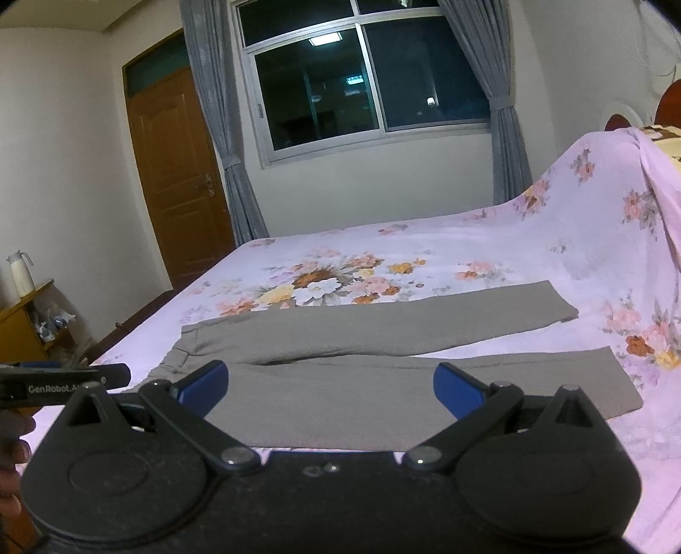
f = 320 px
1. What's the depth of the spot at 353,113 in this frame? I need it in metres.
That's 1.99 metres.
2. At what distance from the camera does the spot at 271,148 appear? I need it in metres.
2.17 metres.
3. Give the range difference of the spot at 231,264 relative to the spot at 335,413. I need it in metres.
Roughly 0.87 metres.
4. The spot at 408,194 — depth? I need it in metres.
2.05 metres.
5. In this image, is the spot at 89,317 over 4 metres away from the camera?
no
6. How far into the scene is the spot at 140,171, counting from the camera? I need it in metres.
I'd say 2.40 metres.
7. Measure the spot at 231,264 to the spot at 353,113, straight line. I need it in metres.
I'd say 1.44 metres.
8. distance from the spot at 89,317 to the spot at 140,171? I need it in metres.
I'd say 1.40 metres.
